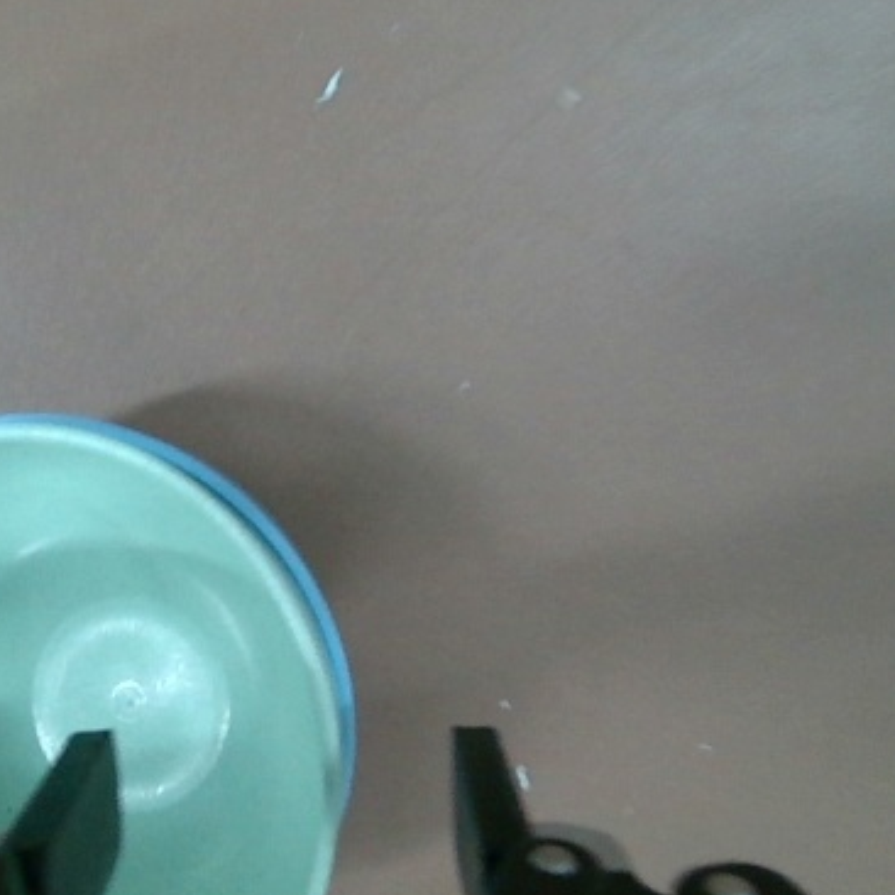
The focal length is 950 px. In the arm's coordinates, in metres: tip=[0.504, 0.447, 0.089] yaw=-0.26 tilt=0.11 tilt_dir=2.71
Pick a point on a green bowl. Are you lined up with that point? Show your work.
Green bowl: pixel (15, 583)
Where the gripper would land: (314, 683)
Error right in the image ≈ -0.070 m
Error up in the image ≈ 0.020 m
Image right, in the arm's axes = (cos(yaw), sin(yaw)) = (cos(-0.26), sin(-0.26)) = (0.966, -0.257)
Image up, in the arm's axes = (-sin(yaw), cos(yaw)) = (0.257, 0.966)
Move = error right × image right + error up × image up = -0.070 × (0.966, -0.257) + 0.020 × (0.257, 0.966) = (-0.062, 0.037) m
Goal = tip + move = (0.504, 0.447) + (-0.062, 0.037) = (0.442, 0.484) m
Distance to move = √((-0.062)² + 0.037²) = 0.072 m
Lined up (within 0.02 m)? 0.072 ≥ 0.02, so no
